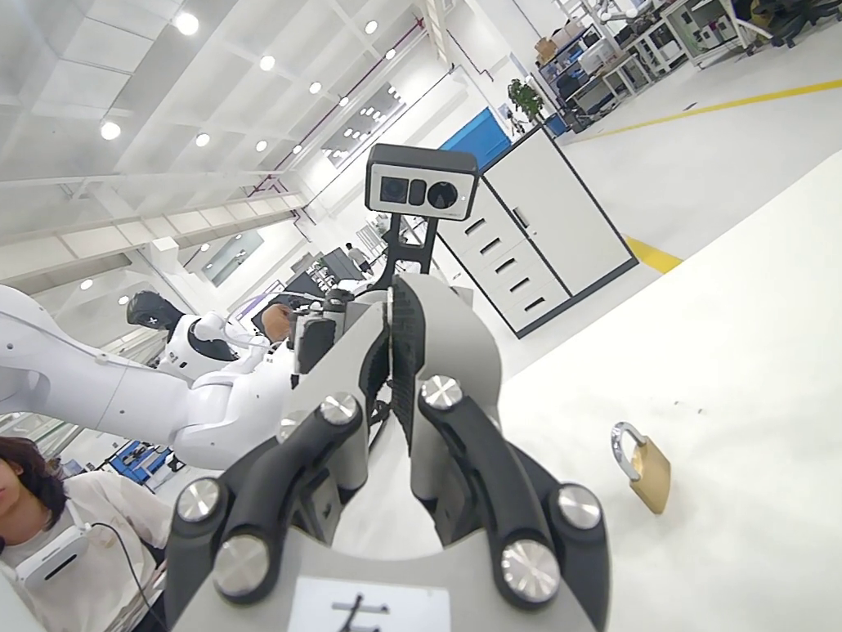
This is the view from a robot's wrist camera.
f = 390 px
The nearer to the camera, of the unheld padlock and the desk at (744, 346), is the unheld padlock.
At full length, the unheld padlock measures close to 7 cm.
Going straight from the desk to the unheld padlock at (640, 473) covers 16 cm.
